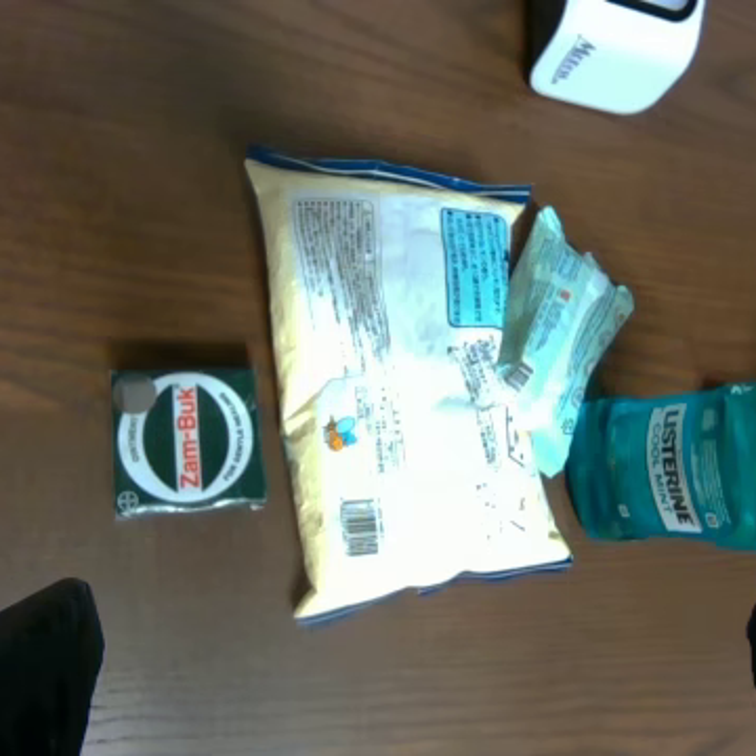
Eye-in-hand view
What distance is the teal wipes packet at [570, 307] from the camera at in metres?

0.361m

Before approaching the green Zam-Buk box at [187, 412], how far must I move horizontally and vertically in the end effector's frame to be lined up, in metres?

0.099m left and 0.070m down

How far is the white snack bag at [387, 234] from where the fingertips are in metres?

0.222m

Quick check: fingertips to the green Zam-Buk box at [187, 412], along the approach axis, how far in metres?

0.186m

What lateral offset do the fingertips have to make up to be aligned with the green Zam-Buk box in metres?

0.099m left

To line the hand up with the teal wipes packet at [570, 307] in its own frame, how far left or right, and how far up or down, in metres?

0.079m right and 0.053m down

